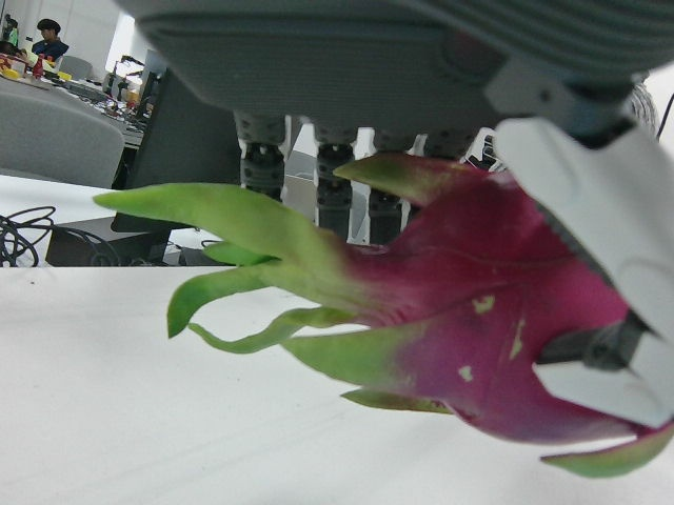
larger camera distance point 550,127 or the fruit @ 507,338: fruit @ 507,338
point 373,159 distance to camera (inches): 5.8
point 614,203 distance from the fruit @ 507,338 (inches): 2.1
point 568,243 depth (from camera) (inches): 3.5
